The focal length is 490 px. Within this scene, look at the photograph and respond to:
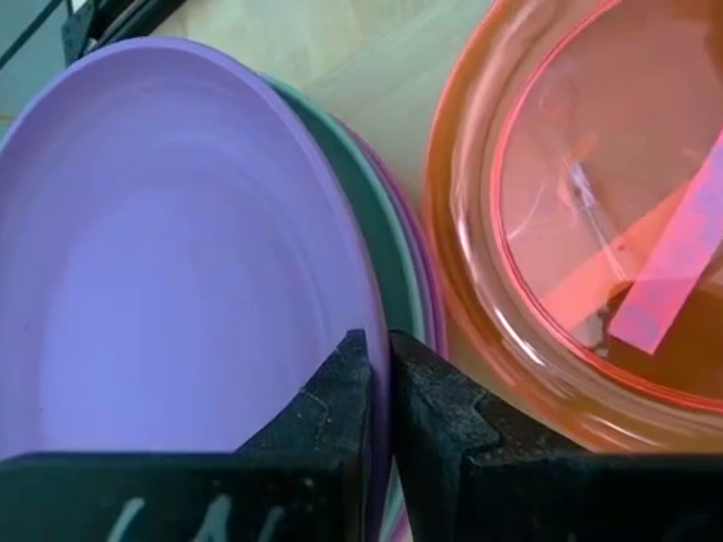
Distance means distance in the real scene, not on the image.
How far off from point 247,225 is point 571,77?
0.108 meters

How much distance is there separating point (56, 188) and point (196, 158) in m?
0.067

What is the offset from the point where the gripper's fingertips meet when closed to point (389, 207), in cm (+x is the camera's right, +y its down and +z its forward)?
(0.3, -3.8, 2.5)

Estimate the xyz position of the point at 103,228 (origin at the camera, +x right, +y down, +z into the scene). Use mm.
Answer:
(-91, -15, 167)

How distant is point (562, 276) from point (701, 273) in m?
0.034

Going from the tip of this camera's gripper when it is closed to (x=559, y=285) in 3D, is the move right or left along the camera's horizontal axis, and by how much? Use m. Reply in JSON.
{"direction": "right", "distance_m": 0.054}

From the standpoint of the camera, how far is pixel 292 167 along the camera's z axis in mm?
121

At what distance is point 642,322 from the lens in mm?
137

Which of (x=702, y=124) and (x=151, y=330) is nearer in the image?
(x=702, y=124)

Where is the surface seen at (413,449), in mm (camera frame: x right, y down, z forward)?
(9, 31, 84)

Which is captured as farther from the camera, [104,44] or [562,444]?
[104,44]

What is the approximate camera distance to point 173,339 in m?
0.151

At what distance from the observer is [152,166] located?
0.499ft

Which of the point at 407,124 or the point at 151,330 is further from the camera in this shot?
the point at 407,124

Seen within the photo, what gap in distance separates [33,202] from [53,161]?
0.064ft

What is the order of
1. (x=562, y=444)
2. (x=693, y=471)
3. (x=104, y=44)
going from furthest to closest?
(x=104, y=44), (x=562, y=444), (x=693, y=471)

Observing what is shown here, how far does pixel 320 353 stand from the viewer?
0.405 ft

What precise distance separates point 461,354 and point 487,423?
0.295 feet

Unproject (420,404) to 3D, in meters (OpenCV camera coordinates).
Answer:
(0.009, 0.021, 0.077)

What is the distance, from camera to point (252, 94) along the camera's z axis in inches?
4.77

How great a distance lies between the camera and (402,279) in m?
0.132

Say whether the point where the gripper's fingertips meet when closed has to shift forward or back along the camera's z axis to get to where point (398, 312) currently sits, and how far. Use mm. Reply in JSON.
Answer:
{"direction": "forward", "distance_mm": 20}

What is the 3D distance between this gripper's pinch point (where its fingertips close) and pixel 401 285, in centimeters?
2.8

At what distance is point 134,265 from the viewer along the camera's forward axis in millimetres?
160

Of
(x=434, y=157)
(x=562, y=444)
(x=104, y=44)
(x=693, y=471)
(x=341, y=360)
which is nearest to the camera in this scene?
(x=693, y=471)

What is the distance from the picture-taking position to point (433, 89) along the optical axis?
17.7 centimetres

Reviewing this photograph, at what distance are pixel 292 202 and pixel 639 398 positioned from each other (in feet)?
0.350
